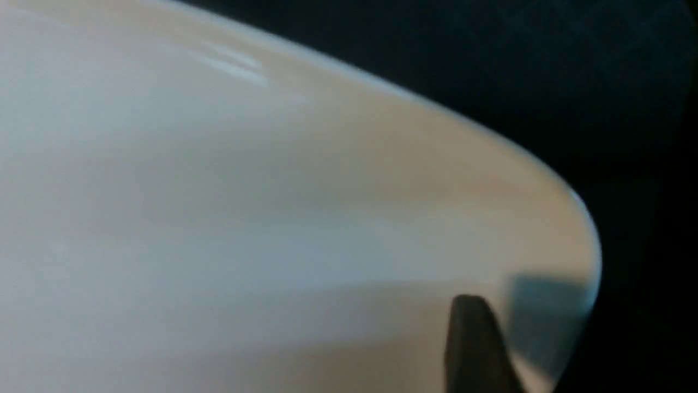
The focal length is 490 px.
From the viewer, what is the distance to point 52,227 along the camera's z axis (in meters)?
0.137

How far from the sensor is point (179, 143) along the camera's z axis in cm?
12.9

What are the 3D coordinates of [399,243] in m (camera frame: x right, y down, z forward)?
(0.011, 0.010, 0.129)

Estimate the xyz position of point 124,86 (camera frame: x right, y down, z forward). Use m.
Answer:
(-0.060, -0.030, 0.127)

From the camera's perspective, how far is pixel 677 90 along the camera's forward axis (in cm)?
12.3

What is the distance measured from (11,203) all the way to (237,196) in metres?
0.063

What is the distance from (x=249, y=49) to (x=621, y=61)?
92mm

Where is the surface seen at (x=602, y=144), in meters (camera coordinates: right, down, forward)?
(0.063, -0.016, 0.128)

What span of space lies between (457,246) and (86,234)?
10.1 centimetres

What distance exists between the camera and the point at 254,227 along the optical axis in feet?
0.432

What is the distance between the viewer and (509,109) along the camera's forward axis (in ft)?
0.419

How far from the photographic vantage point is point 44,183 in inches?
5.26

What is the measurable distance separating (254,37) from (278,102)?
0.017 meters

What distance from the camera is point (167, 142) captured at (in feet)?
0.423

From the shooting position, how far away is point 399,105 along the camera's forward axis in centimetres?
12.3

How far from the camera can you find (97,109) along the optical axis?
0.421 feet

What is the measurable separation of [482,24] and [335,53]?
0.037 meters

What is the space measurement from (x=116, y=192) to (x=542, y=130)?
0.372 ft
